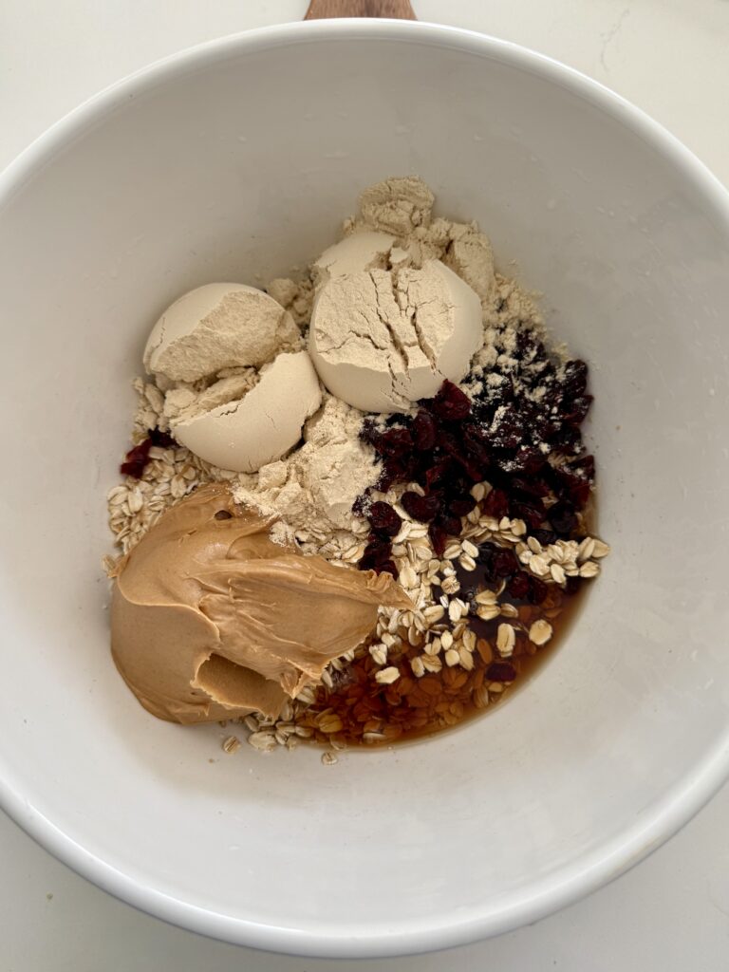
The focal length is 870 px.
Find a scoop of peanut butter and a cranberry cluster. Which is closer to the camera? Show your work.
Scoop of peanut butter: pixel (232, 612), depth ~ 23.9 cm
Cranberry cluster: pixel (492, 453), depth ~ 26.4 cm
Compare the depths: 23.9 < 26.4
Answer: scoop of peanut butter
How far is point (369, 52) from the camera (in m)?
0.223
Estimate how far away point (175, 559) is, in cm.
24.0
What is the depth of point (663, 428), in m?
0.251
